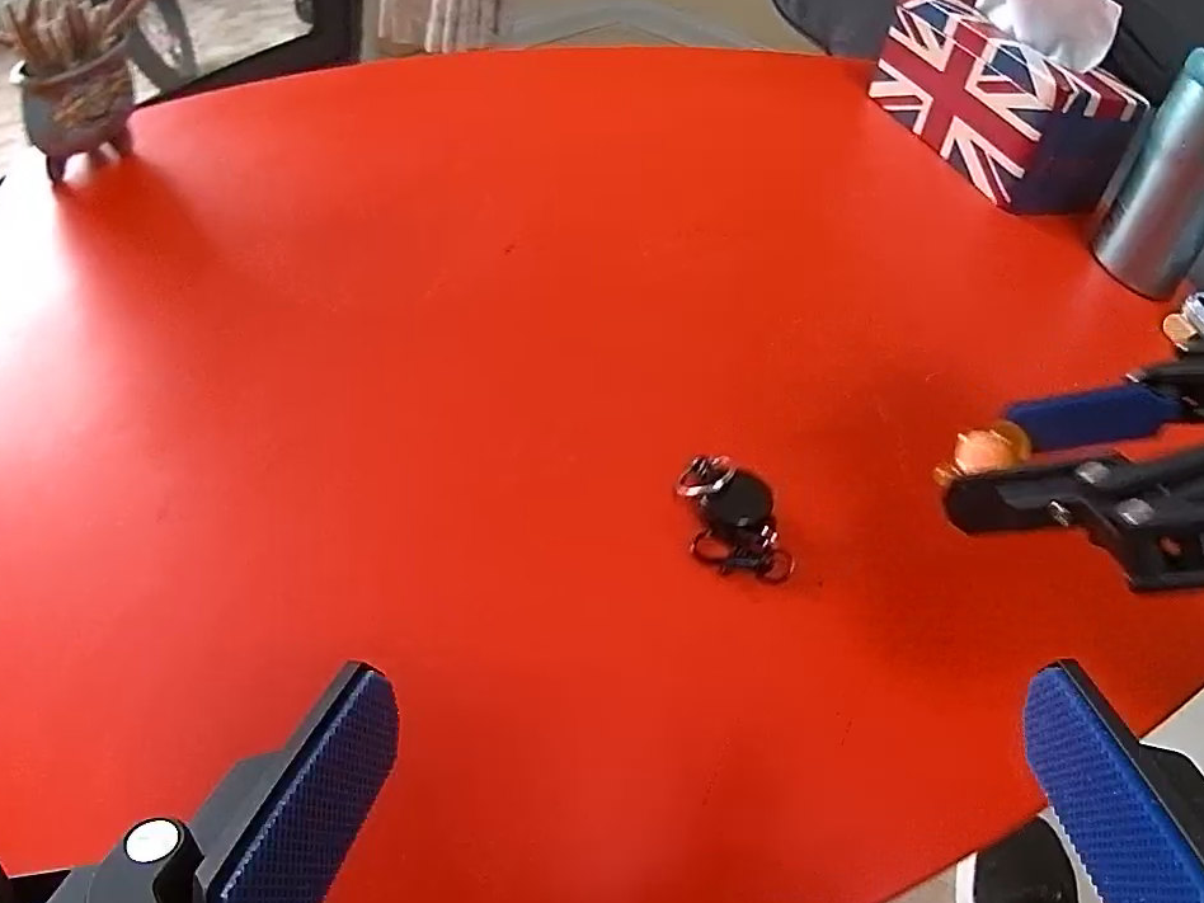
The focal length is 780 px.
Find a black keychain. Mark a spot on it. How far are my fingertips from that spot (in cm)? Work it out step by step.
Where the fingertips would meet: pixel (710, 664), depth ≈ 13.1 cm
Black keychain: pixel (734, 516), depth ≈ 24.9 cm
Ahead = object depth - fingertip depth = 24.9 - 13.1 = 11.8 cm
Right of the fingertips ≈ 0.8 cm
Down from the fingertips ≈ -1.7 cm
Distance = √(ahead² + right² + down²) = √(11.8² + 0.8² + (-1.7)²) = 11.9 cm
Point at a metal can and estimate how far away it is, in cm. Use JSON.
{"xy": [1172, 186], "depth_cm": 38.3}
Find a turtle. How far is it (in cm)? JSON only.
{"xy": [982, 442], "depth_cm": 22.3}
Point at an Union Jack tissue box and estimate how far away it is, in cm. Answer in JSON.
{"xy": [995, 109], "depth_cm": 43.6}
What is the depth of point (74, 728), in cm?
16.1
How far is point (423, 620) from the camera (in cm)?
21.5
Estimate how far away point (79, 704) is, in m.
0.166
